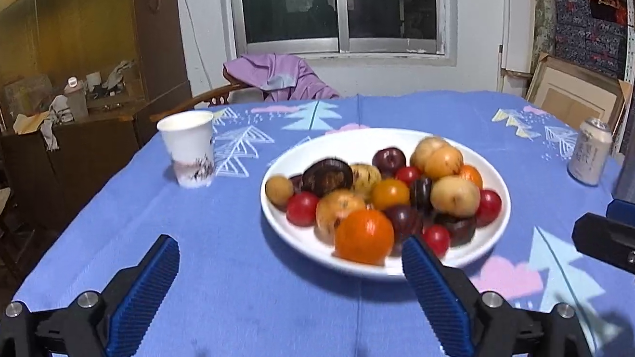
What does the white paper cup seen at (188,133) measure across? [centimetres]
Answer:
Approx. 5.8 cm
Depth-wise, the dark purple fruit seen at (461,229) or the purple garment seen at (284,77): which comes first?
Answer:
The dark purple fruit
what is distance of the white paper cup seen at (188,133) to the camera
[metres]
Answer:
Approx. 0.333 m
